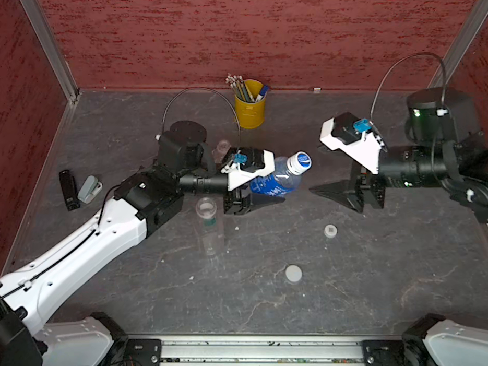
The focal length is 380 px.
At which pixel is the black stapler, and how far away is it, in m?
(69, 186), 0.971 m
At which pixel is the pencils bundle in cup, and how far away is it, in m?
(238, 85), 1.016 m
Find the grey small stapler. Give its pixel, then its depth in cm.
(92, 188), 97.0 cm
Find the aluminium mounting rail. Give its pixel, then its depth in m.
(166, 361), 0.765 m
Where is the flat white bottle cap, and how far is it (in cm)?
(294, 273), 86.7 cm
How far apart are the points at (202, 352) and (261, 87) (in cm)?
66.9
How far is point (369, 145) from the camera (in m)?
0.49
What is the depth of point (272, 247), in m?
0.91
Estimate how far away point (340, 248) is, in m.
0.91
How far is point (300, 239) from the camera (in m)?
0.92
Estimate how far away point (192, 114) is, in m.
1.18
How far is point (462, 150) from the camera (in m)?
0.44
